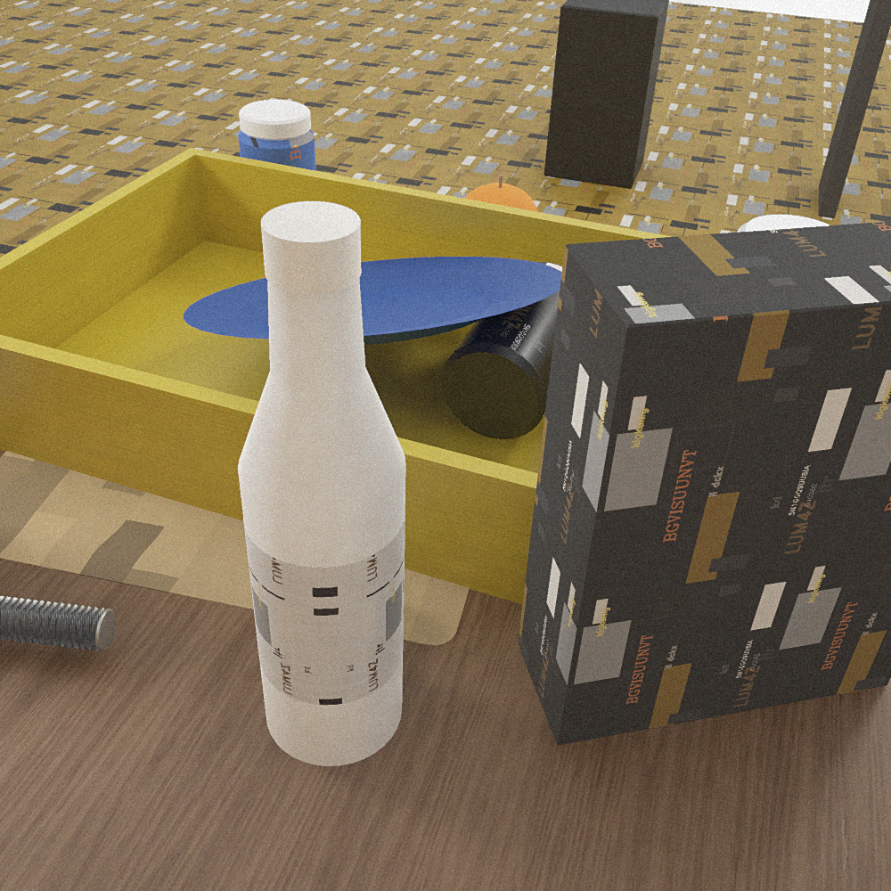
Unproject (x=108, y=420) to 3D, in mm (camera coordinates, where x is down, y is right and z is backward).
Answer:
(-14, -181, -528)

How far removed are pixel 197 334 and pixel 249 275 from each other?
93 millimetres

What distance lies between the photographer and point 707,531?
1.196 feet

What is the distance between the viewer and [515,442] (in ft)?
1.958

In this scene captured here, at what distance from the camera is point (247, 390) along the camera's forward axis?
63.1 cm

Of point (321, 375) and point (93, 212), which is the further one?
point (93, 212)

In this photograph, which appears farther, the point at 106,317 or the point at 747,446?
the point at 106,317

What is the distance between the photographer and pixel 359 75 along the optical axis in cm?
347.6

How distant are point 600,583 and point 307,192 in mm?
477

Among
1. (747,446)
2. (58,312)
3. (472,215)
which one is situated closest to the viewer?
(747,446)

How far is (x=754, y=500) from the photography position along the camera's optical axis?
0.361 meters

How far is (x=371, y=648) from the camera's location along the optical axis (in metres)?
0.378

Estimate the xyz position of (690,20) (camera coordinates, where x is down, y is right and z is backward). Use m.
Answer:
(-1.856, 1.073, -4.292)

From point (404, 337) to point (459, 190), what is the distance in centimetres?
222.4

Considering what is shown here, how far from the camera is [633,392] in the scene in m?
0.317

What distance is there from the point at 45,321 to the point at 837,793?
0.539 m

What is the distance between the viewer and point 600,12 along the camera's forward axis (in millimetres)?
2483
